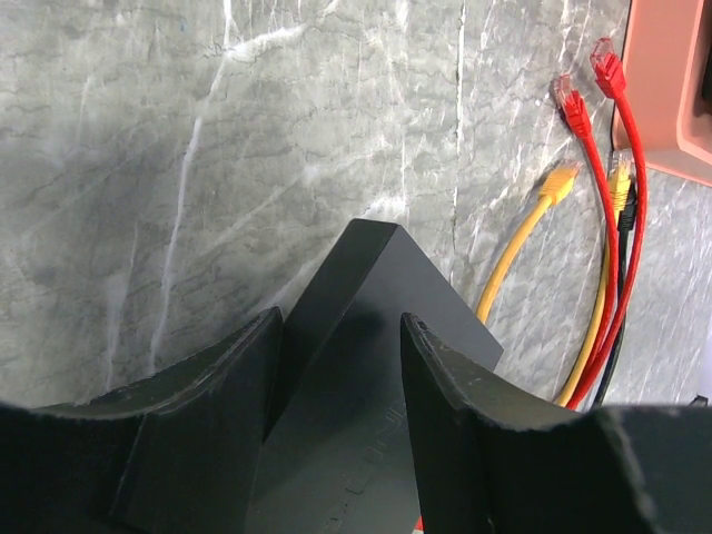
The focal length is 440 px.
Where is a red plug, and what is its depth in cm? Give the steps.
Position in the image: (606, 63)
Edges: (599, 39), (616, 97)
Apparent size = sqrt((616 - 599)^2 + (97 - 39)^2) = 60 px
Real size ≈ 3.8 cm
Depth = focal length * real size / apparent size = 440 * 3.8 / 60 = 27.9 cm
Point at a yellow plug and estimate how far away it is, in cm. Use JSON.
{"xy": [557, 186], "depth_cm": 24.2}
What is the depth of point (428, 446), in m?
0.093
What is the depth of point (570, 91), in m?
0.252
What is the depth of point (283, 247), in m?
0.151
